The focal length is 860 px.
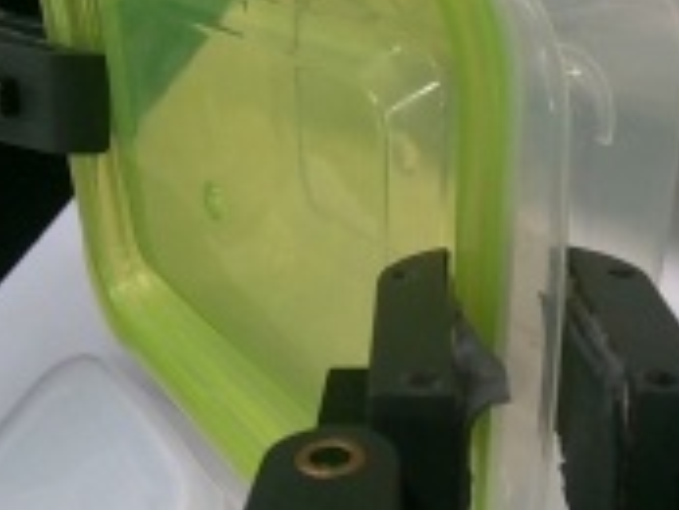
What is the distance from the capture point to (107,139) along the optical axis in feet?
0.778

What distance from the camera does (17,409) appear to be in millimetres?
316

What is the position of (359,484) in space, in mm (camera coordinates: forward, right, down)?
(65, 2, 18)

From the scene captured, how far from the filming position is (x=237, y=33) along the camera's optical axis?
0.174m

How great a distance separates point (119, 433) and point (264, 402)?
77mm

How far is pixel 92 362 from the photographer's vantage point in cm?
30.4

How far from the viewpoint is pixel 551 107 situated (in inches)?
3.26

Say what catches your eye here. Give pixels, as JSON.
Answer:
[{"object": "lid", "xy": [272, 139]}]

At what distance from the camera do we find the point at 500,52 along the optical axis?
82 millimetres

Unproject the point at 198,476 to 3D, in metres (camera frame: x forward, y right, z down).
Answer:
(0.242, -0.038, 0.062)

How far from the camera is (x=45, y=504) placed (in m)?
0.272

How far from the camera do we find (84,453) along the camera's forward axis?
275 mm
